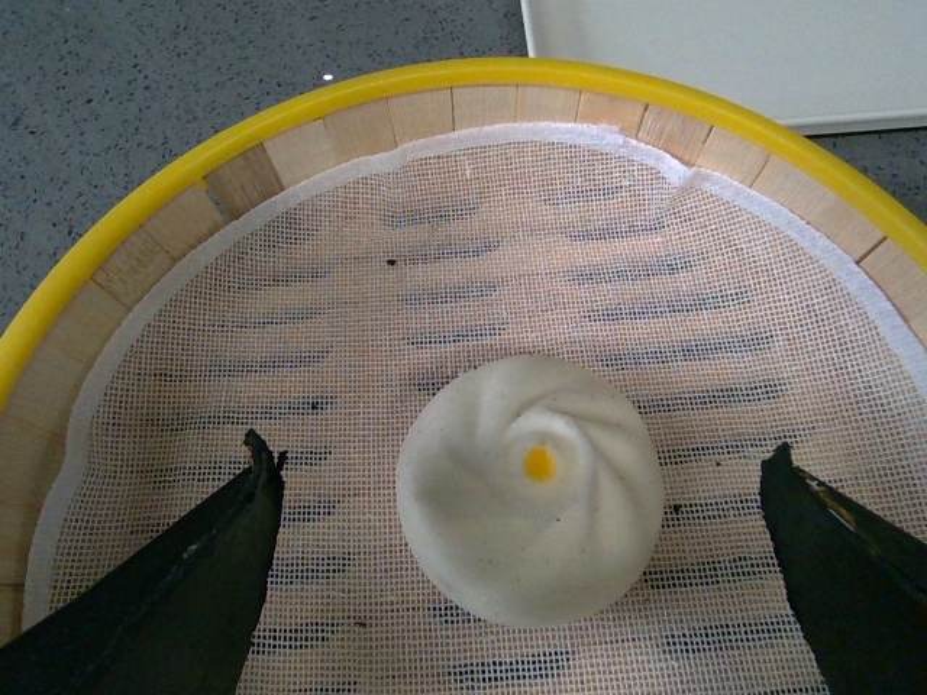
1. so where's the creamy-white bun relative to the camera? x, y, z please, in centimeters, axes x forward, y right, z down.
10.6, 1.2, 2.4
